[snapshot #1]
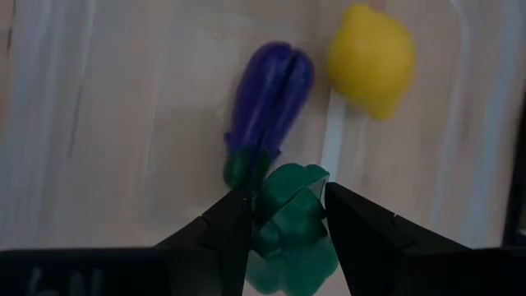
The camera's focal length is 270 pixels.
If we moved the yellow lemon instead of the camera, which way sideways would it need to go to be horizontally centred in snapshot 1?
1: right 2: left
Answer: 2
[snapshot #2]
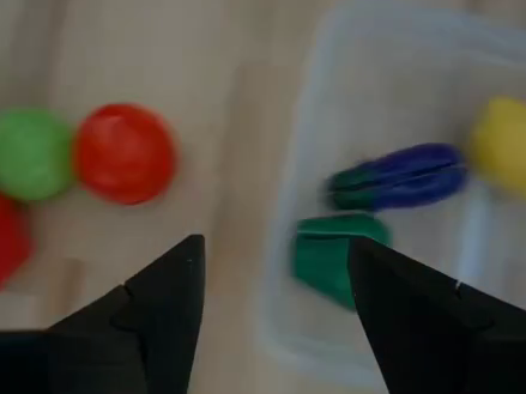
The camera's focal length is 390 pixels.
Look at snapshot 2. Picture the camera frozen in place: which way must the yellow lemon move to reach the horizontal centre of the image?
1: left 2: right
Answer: 1
